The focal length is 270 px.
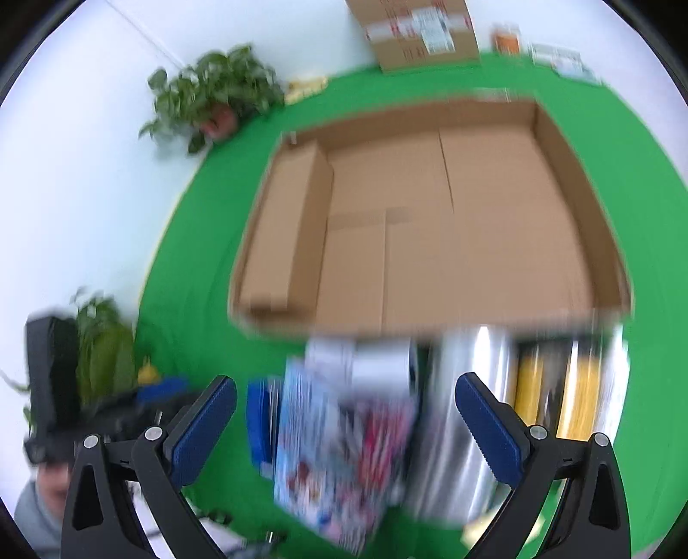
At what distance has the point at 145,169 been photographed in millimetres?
718

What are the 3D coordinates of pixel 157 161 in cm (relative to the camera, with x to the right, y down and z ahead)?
(-74.8, -54.2, 76.2)

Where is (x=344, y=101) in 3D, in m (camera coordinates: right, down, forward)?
(-0.001, -0.613, 0.666)

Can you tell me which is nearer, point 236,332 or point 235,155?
point 236,332

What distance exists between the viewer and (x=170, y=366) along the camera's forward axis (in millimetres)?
522

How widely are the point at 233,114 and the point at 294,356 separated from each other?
3.368 ft

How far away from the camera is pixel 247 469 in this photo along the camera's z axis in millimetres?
358

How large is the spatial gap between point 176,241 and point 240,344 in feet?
1.782

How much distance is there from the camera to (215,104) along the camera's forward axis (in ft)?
2.366

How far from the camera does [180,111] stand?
63.3cm

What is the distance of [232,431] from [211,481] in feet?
0.451

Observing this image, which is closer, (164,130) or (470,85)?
(470,85)

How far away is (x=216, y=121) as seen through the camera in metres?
0.794

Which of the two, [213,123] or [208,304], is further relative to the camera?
[213,123]

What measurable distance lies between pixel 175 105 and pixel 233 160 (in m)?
0.340

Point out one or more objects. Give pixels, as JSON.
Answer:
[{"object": "silver roll", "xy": [456, 430]}, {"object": "taped carton", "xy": [421, 31]}, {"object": "white box", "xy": [378, 366]}]

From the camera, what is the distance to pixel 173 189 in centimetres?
86.2

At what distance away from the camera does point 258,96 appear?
0.773 metres
